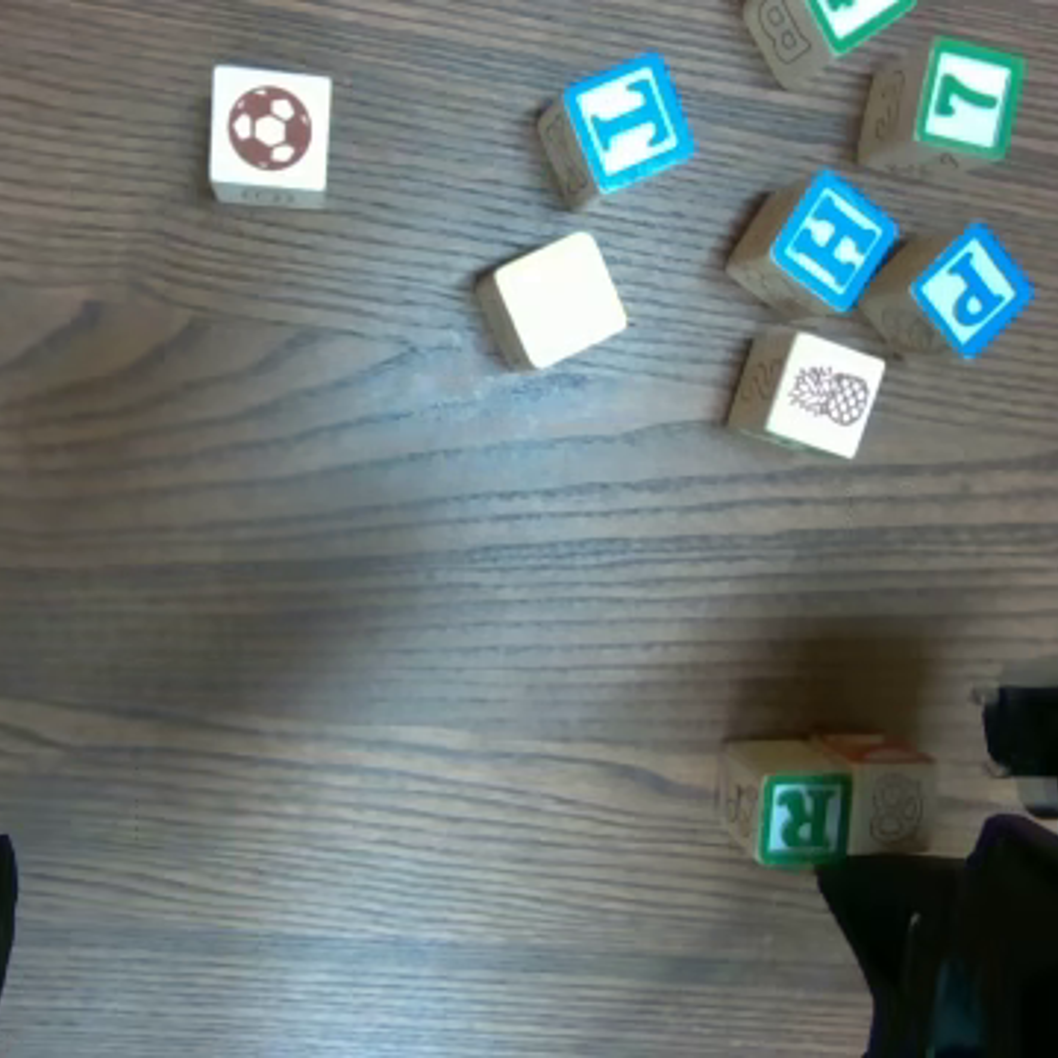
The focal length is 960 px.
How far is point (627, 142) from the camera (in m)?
0.261
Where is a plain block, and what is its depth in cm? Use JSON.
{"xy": [556, 304], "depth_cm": 26.4}
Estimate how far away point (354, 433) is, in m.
0.292
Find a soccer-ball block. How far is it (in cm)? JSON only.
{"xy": [274, 133], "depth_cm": 24.9}
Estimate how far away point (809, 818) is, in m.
0.297
